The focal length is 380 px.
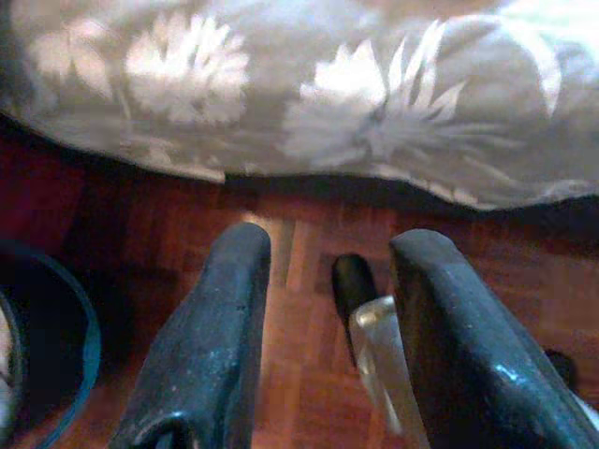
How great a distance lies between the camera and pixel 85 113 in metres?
0.35

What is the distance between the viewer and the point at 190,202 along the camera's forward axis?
2.282 ft

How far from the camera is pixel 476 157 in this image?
0.32 m

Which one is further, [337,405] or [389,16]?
[337,405]

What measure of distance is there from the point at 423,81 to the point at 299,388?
1.790 ft

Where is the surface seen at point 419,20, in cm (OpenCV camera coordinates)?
(8.2, -14.1, 25.4)

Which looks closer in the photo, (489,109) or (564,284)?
(489,109)

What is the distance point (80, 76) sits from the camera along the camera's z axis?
31.7cm

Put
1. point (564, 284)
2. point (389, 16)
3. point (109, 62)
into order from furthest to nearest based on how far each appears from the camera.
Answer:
1. point (564, 284)
2. point (109, 62)
3. point (389, 16)

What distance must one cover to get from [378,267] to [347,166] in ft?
1.01

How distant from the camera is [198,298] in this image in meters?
0.07

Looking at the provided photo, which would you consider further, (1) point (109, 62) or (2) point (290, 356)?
(2) point (290, 356)

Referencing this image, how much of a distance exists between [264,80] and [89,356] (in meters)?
0.47

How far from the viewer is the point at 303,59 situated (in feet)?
0.91

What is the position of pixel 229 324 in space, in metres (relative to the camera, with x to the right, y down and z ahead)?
(-0.011, 0.016, 0.060)

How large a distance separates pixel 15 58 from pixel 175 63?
14.2 cm

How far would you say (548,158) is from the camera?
0.970 feet

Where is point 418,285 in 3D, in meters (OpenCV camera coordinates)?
(0.025, 0.013, 0.078)

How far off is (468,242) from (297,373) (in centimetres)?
37.1

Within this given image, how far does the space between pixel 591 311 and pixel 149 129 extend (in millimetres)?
710

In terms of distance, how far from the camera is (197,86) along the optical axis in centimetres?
30.3

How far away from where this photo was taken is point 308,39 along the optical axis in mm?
272

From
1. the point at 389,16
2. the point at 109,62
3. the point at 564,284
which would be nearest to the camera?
the point at 389,16
